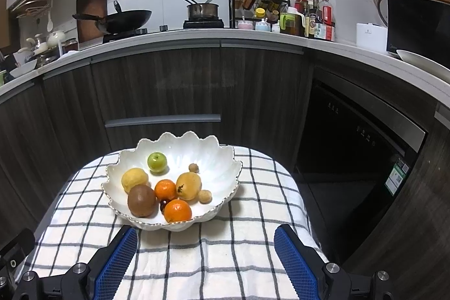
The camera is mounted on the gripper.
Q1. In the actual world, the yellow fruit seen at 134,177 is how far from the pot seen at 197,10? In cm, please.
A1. 92.1 cm

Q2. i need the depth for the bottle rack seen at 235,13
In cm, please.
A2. 88.1 cm

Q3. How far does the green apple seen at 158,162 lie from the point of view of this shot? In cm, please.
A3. 45.4 cm

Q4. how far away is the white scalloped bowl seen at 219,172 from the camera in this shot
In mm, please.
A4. 448 mm

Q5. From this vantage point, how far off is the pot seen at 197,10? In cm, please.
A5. 77.5 cm

